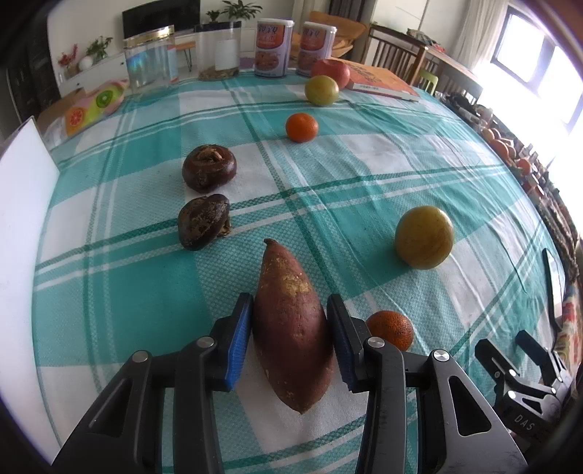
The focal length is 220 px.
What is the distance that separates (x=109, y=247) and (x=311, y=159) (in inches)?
7.85

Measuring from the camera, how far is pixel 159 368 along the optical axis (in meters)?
0.065

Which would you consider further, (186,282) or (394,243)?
(394,243)

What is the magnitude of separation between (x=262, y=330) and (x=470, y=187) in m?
0.339

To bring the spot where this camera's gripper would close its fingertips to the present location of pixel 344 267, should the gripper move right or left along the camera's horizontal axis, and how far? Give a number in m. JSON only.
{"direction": "right", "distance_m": 0.039}

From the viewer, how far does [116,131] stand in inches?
8.49

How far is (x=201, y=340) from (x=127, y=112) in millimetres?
367

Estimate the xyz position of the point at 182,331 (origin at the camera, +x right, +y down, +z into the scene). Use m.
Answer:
(-0.065, 0.055, 0.118)

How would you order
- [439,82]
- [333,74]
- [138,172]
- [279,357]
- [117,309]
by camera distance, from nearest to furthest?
[279,357] → [117,309] → [138,172] → [333,74] → [439,82]

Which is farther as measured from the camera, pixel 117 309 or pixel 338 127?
pixel 338 127

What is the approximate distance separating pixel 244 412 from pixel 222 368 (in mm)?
61

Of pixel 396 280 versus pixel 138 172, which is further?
pixel 138 172

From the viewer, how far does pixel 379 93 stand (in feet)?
1.168

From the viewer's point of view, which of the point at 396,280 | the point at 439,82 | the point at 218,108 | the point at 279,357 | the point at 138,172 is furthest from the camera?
the point at 439,82

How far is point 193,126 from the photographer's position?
22.4 cm

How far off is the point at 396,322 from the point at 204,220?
12.7 cm

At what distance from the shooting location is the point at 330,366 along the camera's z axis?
3.67 inches

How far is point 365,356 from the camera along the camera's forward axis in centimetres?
7.4

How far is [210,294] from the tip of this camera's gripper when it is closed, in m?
0.049

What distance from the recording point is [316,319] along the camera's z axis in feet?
0.326

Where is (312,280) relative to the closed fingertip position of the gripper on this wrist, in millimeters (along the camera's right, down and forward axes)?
(16, -9, 16)

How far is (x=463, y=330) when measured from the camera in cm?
13.6

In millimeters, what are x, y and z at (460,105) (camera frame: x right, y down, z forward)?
(658, -522, 552)

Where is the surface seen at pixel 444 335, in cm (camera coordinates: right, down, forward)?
(12.1, 7.3, 13.3)

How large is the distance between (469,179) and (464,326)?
0.243 metres

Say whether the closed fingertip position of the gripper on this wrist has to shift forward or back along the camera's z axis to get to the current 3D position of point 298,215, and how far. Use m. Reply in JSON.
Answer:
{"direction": "forward", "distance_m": 0.041}

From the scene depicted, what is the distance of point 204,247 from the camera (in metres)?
0.149
